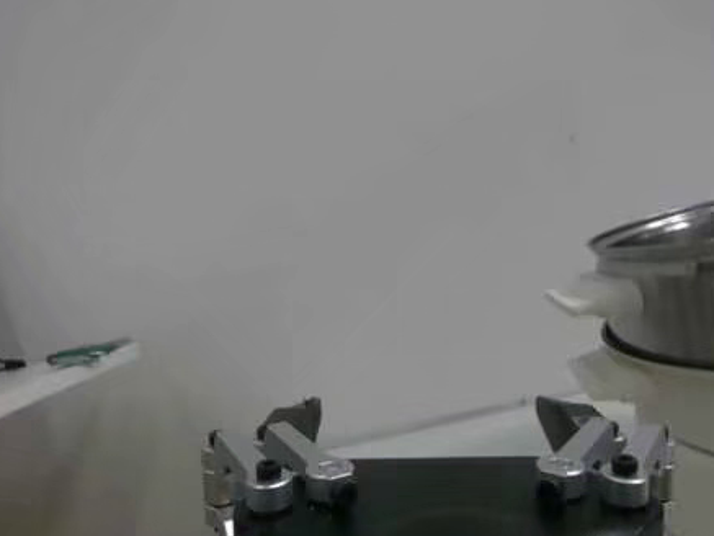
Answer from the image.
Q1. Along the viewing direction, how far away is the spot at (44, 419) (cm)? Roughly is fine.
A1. 81 centimeters.

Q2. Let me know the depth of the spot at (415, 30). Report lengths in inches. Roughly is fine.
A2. 27 inches.

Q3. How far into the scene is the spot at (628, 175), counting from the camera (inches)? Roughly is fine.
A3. 26 inches.

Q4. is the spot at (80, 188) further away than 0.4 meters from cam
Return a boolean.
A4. True

